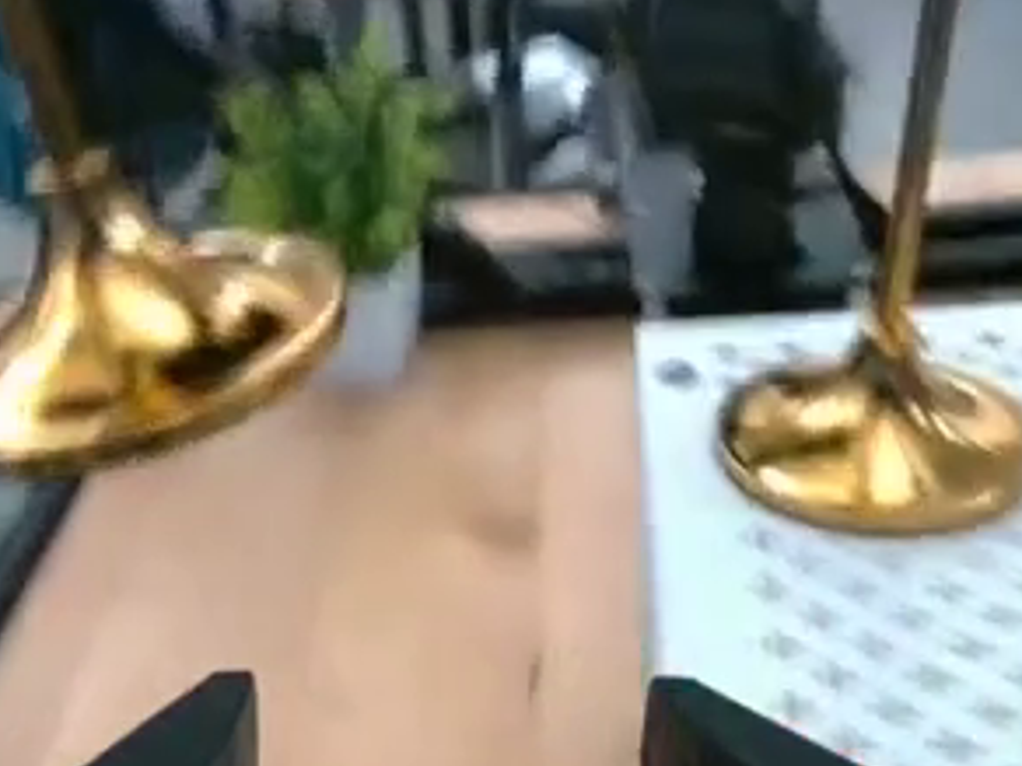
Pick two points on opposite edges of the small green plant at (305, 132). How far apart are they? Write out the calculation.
Physical span ~ 11.3 cm
Edges: (224, 100), (432, 182)
Span in the image = sqrt((432 - 224)**2 + (182 - 100)**2) = 224 px
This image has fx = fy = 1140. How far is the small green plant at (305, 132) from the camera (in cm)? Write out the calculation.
Distance = focal length * physical span / span in the image = 1140 * 11.3 / 224 = 57.5 cm
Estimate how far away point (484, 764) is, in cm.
39.3
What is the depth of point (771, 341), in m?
0.290
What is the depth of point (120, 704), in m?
0.446
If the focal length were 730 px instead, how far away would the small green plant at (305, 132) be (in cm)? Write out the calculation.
Distance = focal length * physical span / span in the image = 730 * 11.3 / 224 = 36.8 cm
